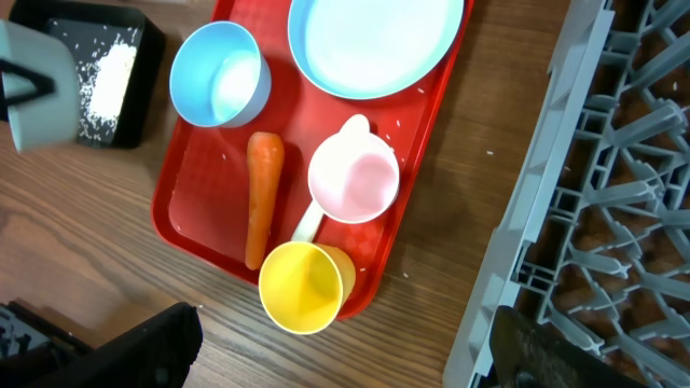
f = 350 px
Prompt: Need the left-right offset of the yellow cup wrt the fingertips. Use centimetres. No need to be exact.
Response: Left 4 cm.

